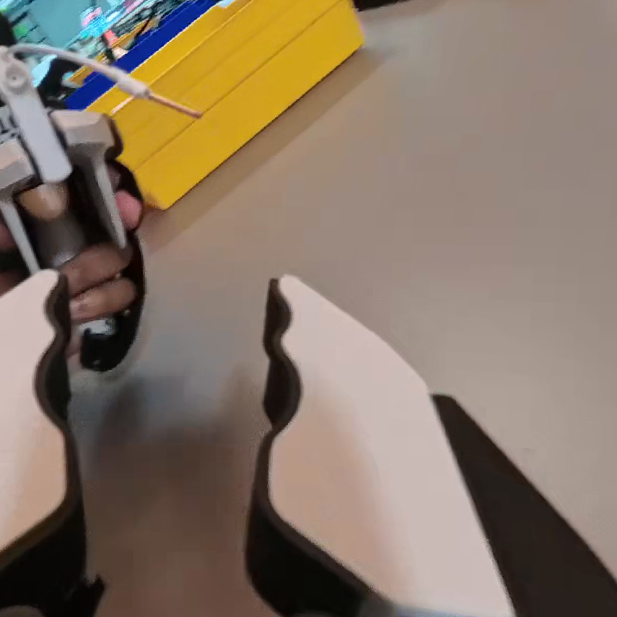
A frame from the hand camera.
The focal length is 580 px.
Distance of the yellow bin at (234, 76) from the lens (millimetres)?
538 millimetres
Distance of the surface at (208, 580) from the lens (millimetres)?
207 millimetres
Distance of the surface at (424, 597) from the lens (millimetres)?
69 millimetres
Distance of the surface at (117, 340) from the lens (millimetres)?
296 millimetres
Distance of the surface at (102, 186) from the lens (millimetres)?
228 millimetres
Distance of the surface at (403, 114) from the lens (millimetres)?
437 millimetres
